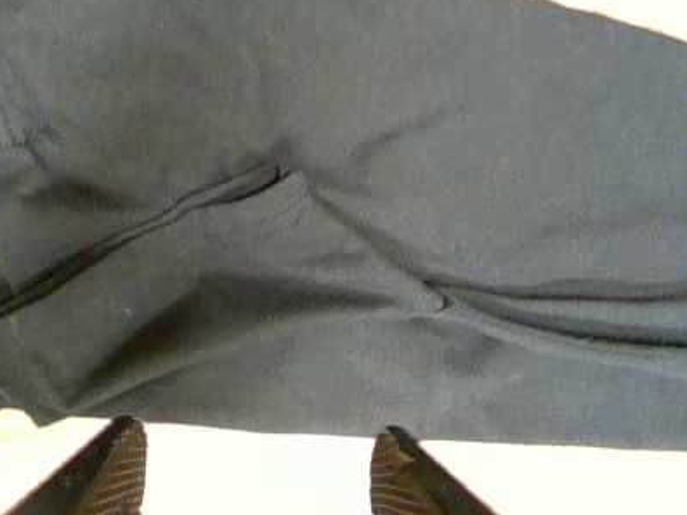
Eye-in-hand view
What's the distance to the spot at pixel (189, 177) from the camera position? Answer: 23.4 centimeters
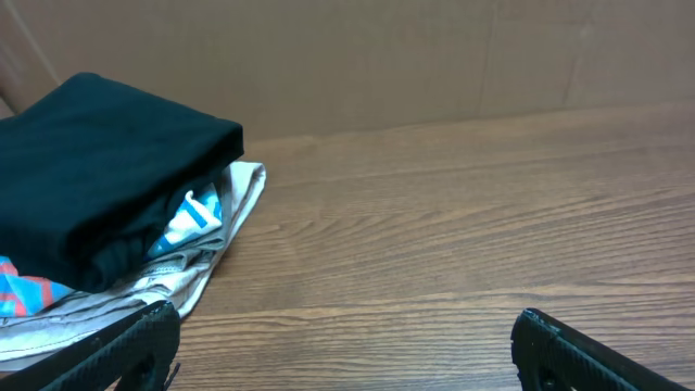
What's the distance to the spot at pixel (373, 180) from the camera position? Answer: 47.2 centimeters
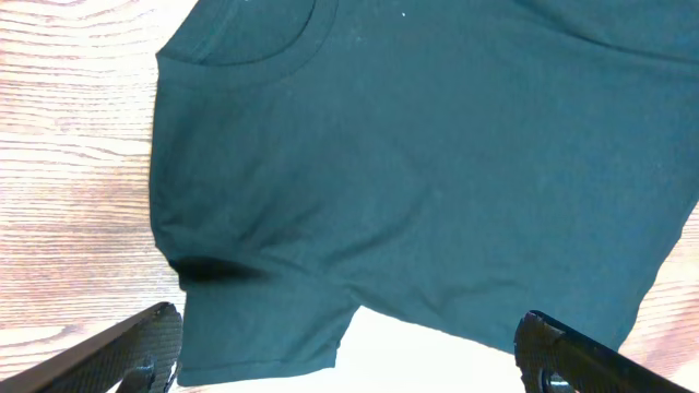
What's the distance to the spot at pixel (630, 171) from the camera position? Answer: 41.8 centimeters
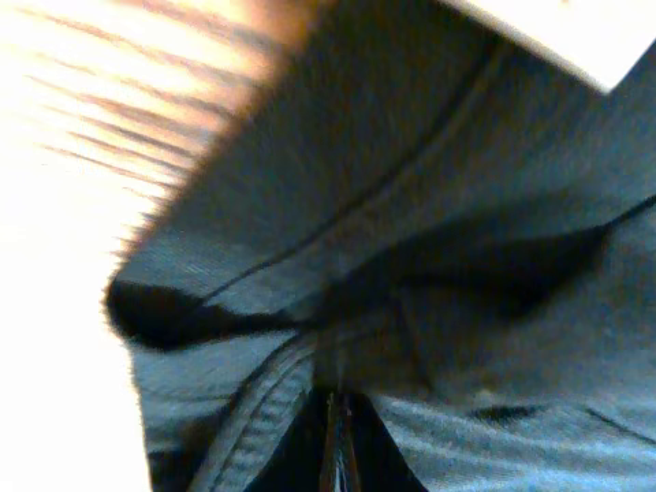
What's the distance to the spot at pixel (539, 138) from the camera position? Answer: 6.0 centimeters
